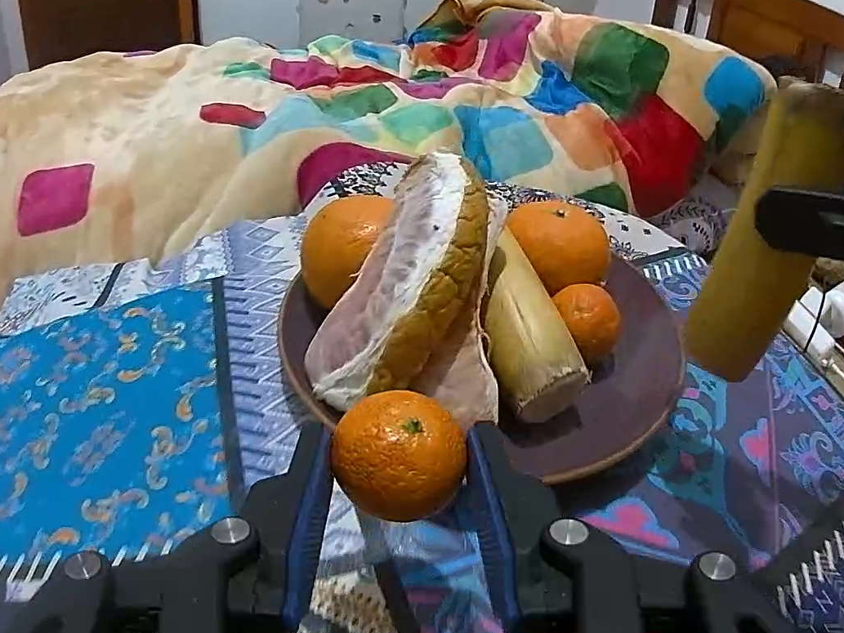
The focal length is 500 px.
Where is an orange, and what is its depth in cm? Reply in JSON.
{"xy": [398, 448], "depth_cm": 10.9}
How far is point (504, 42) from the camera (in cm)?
81.0
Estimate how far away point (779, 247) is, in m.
0.11
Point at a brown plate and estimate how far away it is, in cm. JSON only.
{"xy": [629, 396], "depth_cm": 20.6}
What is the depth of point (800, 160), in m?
0.11
